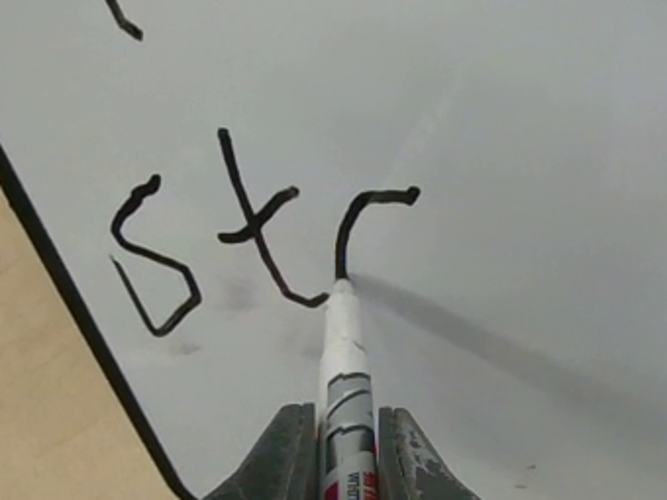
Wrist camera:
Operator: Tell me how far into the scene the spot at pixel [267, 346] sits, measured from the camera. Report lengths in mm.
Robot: 216 millimeters
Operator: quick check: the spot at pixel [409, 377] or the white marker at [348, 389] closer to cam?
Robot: The white marker at [348, 389]
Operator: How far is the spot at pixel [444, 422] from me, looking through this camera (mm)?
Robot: 218 millimeters
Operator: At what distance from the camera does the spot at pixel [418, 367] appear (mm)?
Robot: 207 millimeters
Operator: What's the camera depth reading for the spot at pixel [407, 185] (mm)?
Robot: 174 millimeters
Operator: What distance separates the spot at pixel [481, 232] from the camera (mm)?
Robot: 177 millimeters
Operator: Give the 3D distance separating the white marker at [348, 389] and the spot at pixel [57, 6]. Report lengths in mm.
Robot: 93 millimeters
